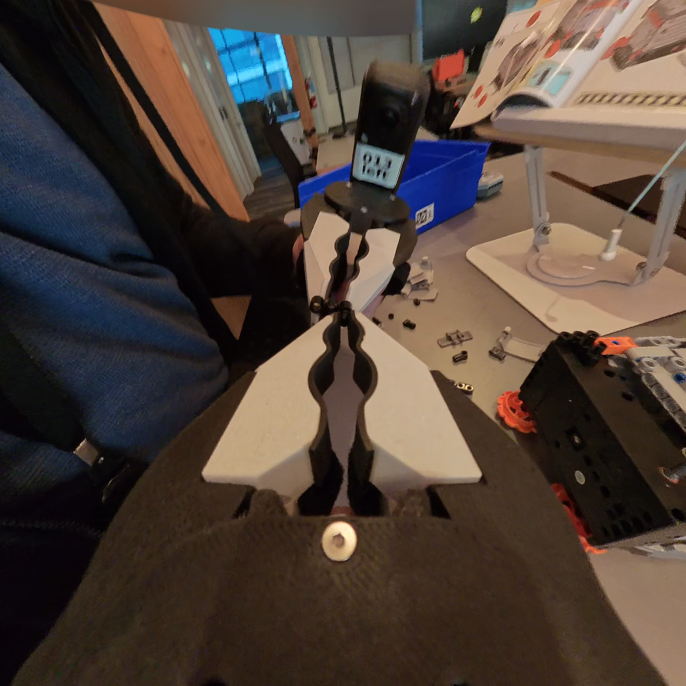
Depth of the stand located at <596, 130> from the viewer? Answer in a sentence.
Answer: It's roughly 24 cm from the lens.
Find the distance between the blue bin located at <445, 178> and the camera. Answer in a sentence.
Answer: It's roughly 48 cm from the lens.
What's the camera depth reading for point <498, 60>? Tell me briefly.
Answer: About 35 cm.
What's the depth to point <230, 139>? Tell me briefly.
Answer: Approximately 429 cm.
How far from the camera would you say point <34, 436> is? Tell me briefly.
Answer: Approximately 14 cm.
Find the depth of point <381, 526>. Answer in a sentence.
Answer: Point <381, 526> sits about 5 cm away.
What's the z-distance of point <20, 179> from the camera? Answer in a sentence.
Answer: Point <20, 179> sits about 15 cm away.
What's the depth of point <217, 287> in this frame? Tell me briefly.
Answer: 38 cm from the camera.
